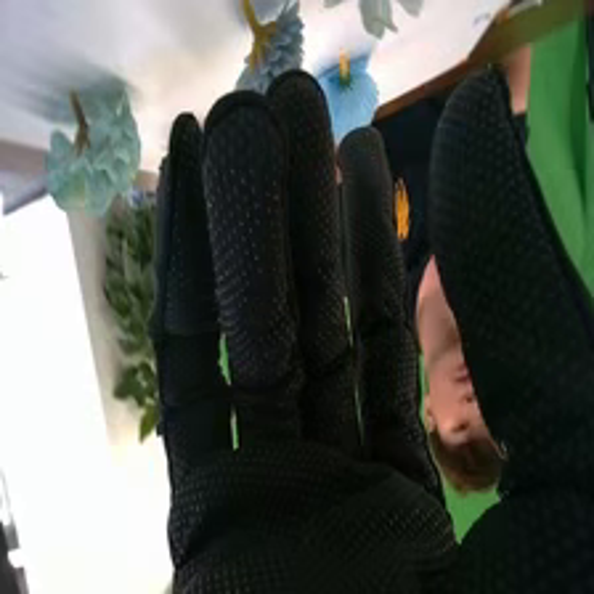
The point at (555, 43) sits 1121mm from the camera.
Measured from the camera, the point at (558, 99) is 1134mm away.
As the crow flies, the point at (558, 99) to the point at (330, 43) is 1386mm.
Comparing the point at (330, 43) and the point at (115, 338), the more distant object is the point at (115, 338).
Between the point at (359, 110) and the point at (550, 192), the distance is 1333mm.
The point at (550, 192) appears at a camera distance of 1154mm.
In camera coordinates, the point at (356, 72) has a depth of 219mm.
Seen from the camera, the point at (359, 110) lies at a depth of 213mm.
